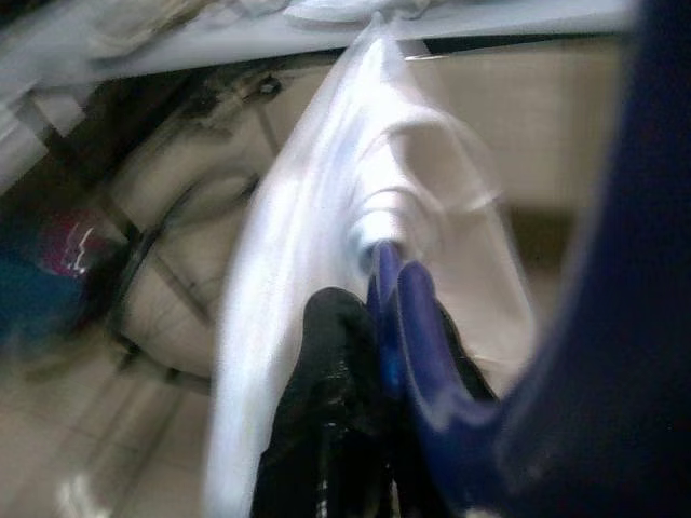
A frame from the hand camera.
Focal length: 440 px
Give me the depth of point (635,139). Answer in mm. Looks like 62 millimeters.
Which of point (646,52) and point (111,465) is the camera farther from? The more distant is point (111,465).
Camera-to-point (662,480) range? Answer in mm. Estimated at 54 millimeters.
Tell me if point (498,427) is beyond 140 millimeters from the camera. no
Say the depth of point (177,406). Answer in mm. The camera is 879 millimeters from point (177,406).
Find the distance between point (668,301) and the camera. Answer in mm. The camera is 62 millimeters from point (668,301).
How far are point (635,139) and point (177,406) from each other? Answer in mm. approx 961 millimeters
